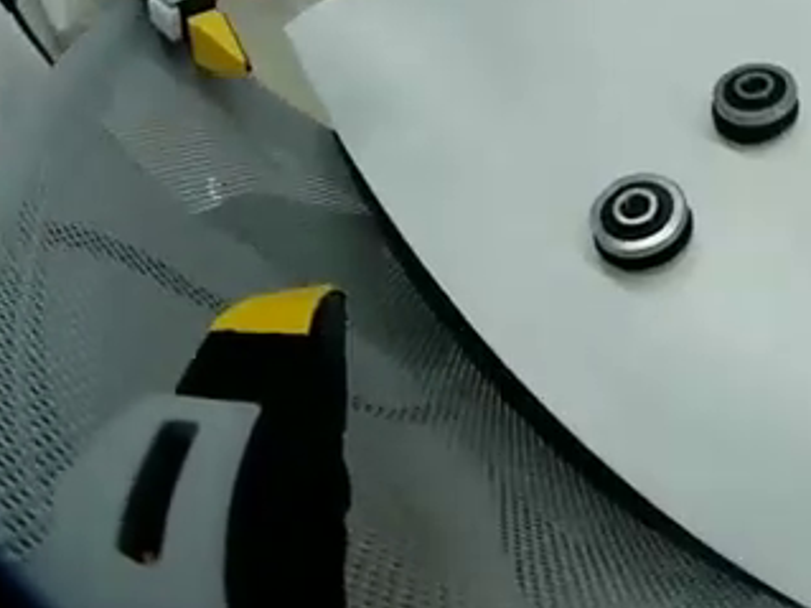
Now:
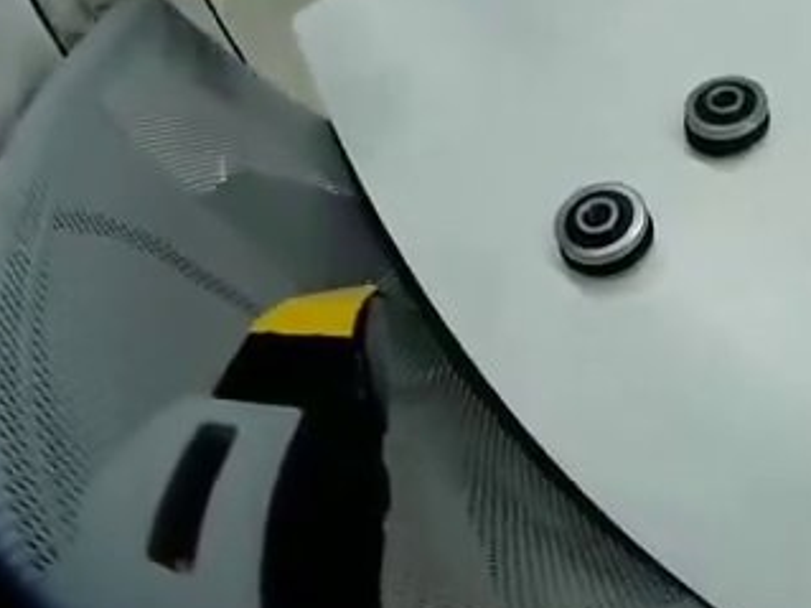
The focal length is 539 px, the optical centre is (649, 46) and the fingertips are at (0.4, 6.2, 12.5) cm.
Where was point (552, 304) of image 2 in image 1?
[592, 300]
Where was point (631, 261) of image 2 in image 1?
[671, 254]
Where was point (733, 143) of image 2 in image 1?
[764, 130]
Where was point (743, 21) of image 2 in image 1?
[759, 11]
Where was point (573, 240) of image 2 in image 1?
[610, 233]
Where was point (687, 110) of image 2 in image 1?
[715, 97]
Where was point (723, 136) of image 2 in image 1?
[753, 122]
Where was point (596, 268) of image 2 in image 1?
[635, 262]
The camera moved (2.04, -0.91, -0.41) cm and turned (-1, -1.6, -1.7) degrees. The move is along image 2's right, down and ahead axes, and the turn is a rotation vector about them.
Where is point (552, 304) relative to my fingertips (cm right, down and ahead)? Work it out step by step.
Match in image 1: (592, 300)
Lens distortion: too large to triangulate
Depth: about 21.2 cm
Right of the camera: about -4.2 cm
Down from the camera: about 11.2 cm
From the fingertips = (right, down, depth) - fingertips = (-4.2, 11.2, 21.2) - (0.4, 6.2, 12.5) = (-4.6, 5.0, 8.7) cm
Would the fingertips close on that exact spot? no
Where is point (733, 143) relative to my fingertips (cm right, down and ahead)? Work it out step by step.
Match in image 1: (764, 130)
Lens distortion: small
With the camera's turn undone = (764, 130) rotated by (1, 1.6, 1.7) degrees = (777, 124)
Disparity in x = 777 - 733 = 44 px
Pixels from centre = 777 - 649 = 128 px
Depth = (focal length * move right - pixels from centre * move ahead) / disparity = (539 * 2.04 - 128 * (-0.41)) / 44 = (1099.56 - (-52.48)) / 44 = 1152.04 / 44 = 26.2 cm
Right of the camera: about 4.2 cm
Down from the camera: about 4.8 cm
From the fingertips = (right, down, depth) - fingertips = (4.2, 4.8, 26.2) - (0.4, 6.2, 12.5) = (3.8, -1.4, 13.7) cm
Would the fingertips close on that exact spot? no
